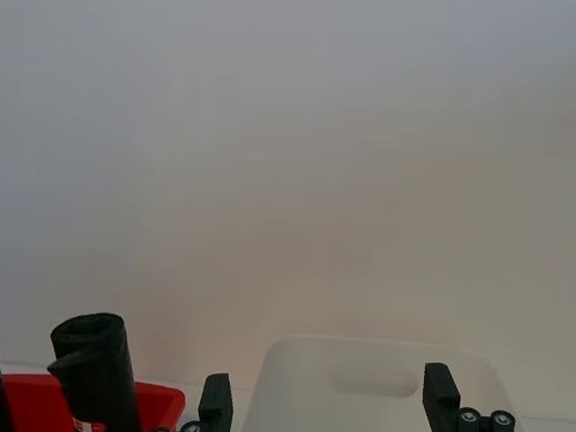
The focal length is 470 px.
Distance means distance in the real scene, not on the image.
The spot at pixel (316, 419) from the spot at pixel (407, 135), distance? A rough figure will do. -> approximately 0.27 m
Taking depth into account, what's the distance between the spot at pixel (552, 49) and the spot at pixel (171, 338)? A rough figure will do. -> approximately 0.45 m
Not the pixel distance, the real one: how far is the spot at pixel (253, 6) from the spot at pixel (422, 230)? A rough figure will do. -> approximately 0.24 m
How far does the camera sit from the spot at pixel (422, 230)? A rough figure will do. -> approximately 0.43 m
